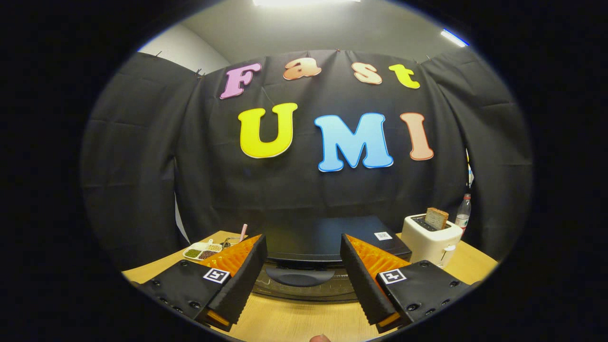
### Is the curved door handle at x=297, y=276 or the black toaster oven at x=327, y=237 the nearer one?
the curved door handle

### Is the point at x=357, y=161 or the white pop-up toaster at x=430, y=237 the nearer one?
the white pop-up toaster at x=430, y=237

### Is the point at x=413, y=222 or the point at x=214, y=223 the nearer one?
the point at x=413, y=222

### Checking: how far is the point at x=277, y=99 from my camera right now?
29.2 inches

